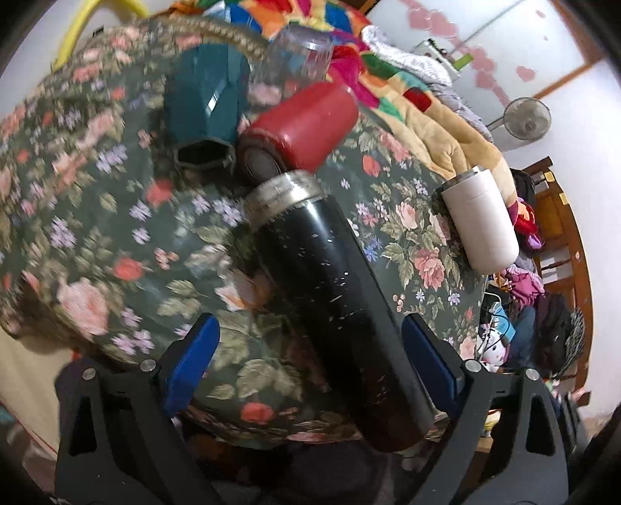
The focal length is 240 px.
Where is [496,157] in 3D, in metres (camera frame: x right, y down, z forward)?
(0.553, -0.275, 0.510)

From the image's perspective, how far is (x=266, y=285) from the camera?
0.17m

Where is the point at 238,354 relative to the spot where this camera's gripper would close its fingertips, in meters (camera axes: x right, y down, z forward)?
(-0.049, 0.035, 0.014)

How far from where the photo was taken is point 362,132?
0.26 metres

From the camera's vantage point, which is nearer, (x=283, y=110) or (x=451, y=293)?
(x=283, y=110)

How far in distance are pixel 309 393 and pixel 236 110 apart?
213 millimetres

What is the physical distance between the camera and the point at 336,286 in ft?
0.40

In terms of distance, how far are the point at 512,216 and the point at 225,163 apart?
2.871ft

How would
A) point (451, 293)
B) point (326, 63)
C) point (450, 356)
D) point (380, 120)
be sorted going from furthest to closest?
1. point (380, 120)
2. point (451, 293)
3. point (326, 63)
4. point (450, 356)

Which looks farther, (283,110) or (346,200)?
(346,200)

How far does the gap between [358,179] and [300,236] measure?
0.460ft

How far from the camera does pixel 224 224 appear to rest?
164 mm

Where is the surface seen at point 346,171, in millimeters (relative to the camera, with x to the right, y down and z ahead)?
(36, -80, 229)

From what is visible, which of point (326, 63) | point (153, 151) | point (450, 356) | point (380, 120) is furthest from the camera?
point (380, 120)

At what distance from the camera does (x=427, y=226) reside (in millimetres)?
268

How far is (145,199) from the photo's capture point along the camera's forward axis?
14.2cm

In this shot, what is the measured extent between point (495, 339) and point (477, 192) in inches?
22.64

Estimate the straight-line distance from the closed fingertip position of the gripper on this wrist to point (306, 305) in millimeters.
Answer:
6

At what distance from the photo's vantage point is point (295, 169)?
0.482 feet

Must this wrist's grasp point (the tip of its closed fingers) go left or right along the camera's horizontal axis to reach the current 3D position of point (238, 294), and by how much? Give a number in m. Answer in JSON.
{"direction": "left", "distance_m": 0.049}

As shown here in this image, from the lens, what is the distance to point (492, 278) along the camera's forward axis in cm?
75.9

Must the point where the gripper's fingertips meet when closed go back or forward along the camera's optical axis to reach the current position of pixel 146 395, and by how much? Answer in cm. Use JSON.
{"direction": "back", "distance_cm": 8.1}

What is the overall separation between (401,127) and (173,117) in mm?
471

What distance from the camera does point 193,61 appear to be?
0.371ft

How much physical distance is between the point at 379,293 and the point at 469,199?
0.21 m

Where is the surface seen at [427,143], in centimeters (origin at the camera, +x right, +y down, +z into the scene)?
(30.7, -28.1, 52.6)
